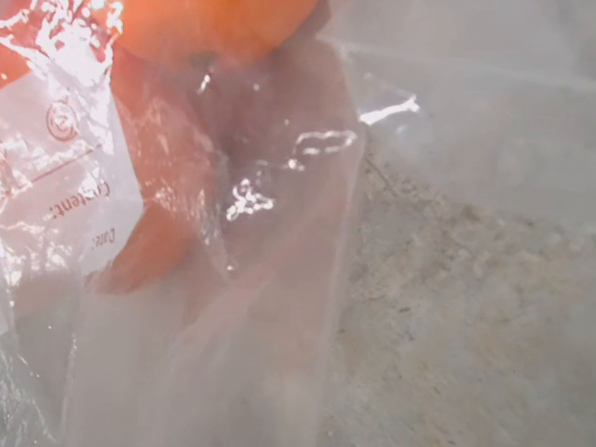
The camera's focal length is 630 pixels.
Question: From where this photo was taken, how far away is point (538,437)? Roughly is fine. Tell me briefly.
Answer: Point (538,437) sits about 12 centimeters away.

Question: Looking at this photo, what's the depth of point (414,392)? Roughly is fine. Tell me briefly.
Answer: Its depth is about 14 centimeters.

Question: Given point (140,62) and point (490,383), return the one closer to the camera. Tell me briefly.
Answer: Should be point (490,383).

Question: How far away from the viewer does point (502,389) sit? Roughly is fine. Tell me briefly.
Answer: I'd say 13 centimeters.

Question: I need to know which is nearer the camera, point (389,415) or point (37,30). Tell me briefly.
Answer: Point (389,415).

